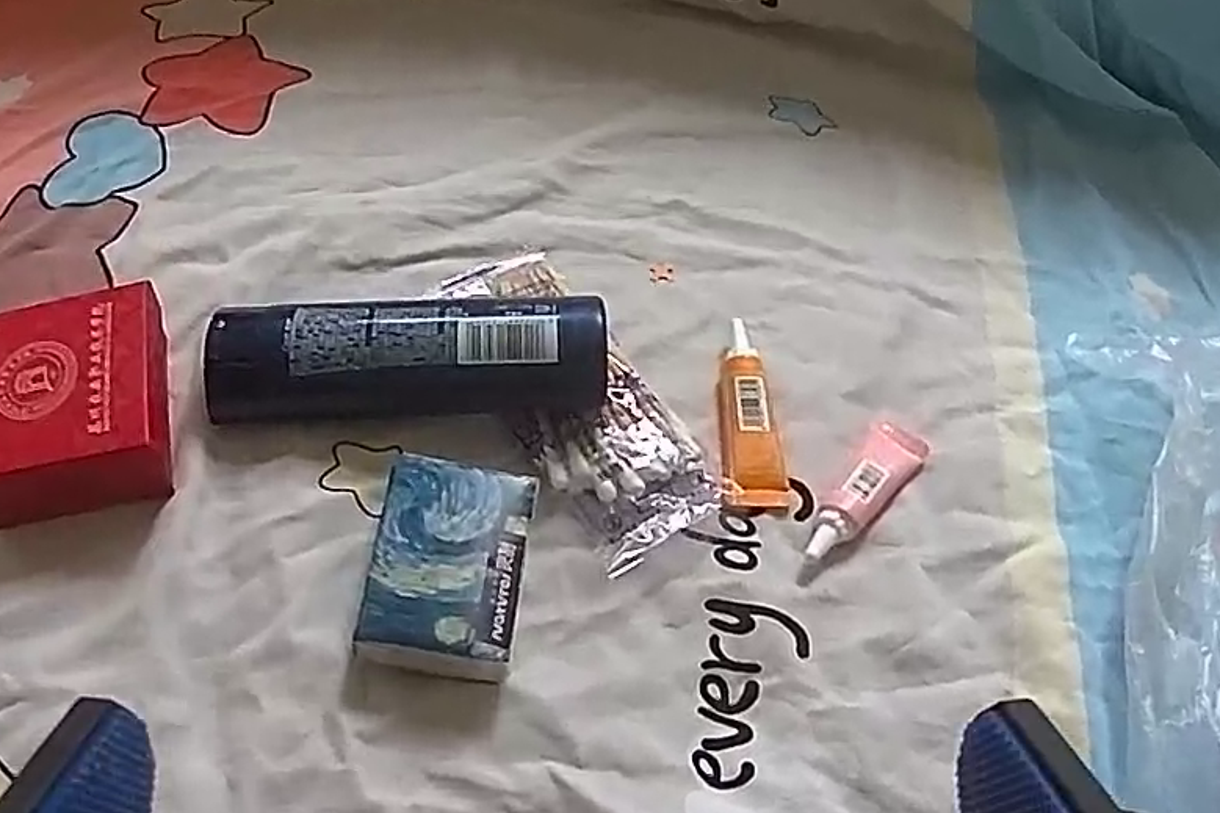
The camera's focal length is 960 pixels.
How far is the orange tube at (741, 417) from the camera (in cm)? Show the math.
Real size ~ 6.1 cm
Endpoints: (726, 349), (762, 510)
Size in pixels = sqrt((762 - 726)**2 + (510 - 349)**2) = 165 px
Distance from the camera = focal length * real size / size in pixels = 960 * 6.1 / 165 = 35.5 cm
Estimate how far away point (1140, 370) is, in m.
0.38
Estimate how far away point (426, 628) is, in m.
0.27
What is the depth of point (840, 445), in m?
0.34
